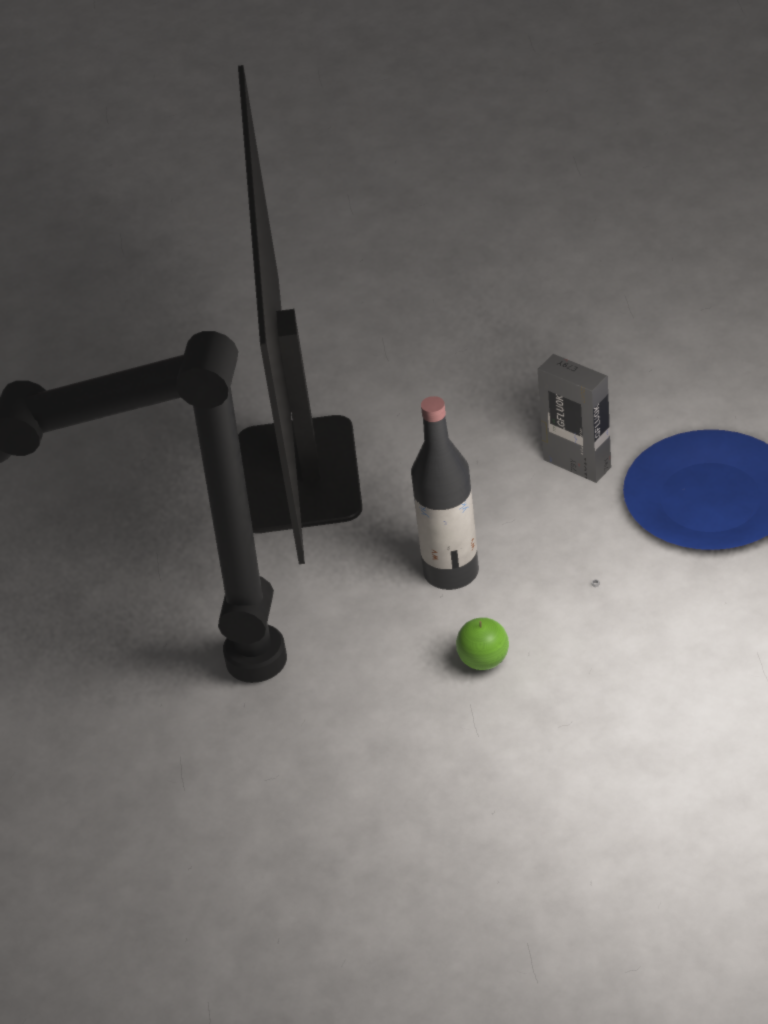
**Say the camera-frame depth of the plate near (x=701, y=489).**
3.16 m

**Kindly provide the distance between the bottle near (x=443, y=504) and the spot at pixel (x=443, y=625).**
0.17 m

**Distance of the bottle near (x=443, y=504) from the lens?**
2.96 m

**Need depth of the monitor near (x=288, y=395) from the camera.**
3.13 m

